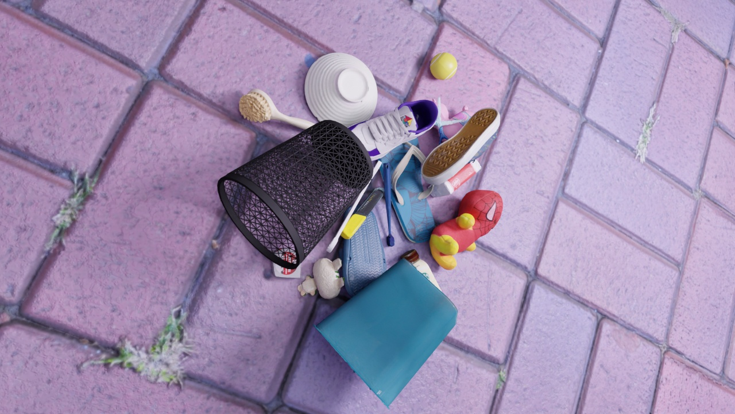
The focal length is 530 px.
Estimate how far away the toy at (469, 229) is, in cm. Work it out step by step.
Edge pixels: (497, 192), (434, 260)
Physical size across the line of sight ≈ 21.4 cm
Size in the image = √((497 − 434)² + (260 − 192)²) = 93 px
Distance = focal length × physical size ÷ size in the image = 530 × 21.4 ÷ 93 = 122.0 cm
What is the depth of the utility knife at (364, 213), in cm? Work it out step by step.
Edge pixels: (380, 187), (343, 238)
Physical size across the line of sight ≈ 13.7 cm
Size in the image = √((380 − 343)² + (238 − 187)²) = 63 px
Distance = focal length × physical size ÷ size in the image = 530 × 13.7 ÷ 63 = 115.3 cm
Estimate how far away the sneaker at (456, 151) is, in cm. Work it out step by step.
Edge pixels: (424, 179), (499, 113)
Physical size across the line of sight ≈ 22.6 cm
Size in the image = √((499 − 424)² + (179 − 113)²) = 100 px
Distance = focal length × physical size ÷ size in the image = 530 × 22.6 ÷ 100 = 119.8 cm
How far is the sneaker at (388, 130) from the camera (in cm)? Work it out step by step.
Edge pixels: (361, 143), (436, 105)
Physical size across the line of sight ≈ 18.2 cm
Size in the image = √((436 − 361)² + (143 − 105)²) = 84 px
Distance = focal length × physical size ÷ size in the image = 530 × 18.2 ÷ 84 = 114.8 cm
